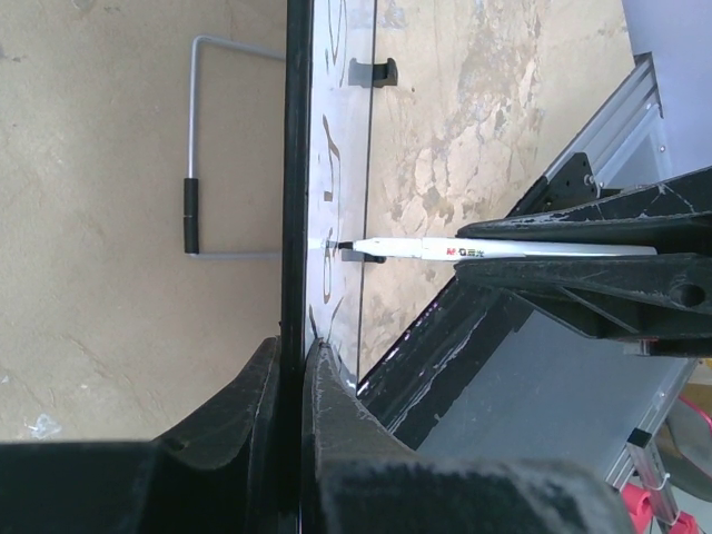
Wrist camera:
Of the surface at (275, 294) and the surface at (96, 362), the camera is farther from the surface at (275, 294).
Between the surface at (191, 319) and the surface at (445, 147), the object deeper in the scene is the surface at (445, 147).
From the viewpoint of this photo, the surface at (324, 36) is 5 inches away.
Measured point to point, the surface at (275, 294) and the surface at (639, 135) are 24 inches apart.
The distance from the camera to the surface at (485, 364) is 22 inches.
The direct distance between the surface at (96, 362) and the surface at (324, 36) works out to 11 inches.
